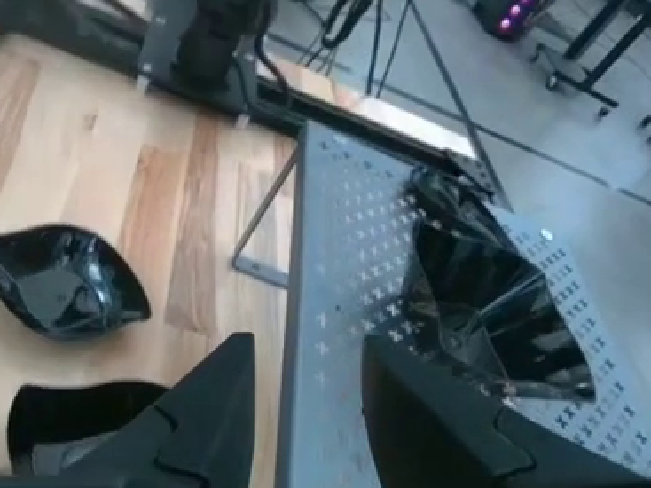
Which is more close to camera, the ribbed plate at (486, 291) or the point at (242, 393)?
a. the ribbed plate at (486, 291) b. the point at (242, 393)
b. the point at (242, 393)

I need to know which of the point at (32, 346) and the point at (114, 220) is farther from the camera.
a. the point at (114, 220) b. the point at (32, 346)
a. the point at (114, 220)

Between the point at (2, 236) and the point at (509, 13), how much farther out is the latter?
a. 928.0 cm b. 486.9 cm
b. 486.9 cm

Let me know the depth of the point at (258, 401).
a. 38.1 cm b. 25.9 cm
a. 38.1 cm

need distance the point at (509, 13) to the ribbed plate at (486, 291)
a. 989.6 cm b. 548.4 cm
b. 548.4 cm

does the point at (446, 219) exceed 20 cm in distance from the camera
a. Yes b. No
a. Yes

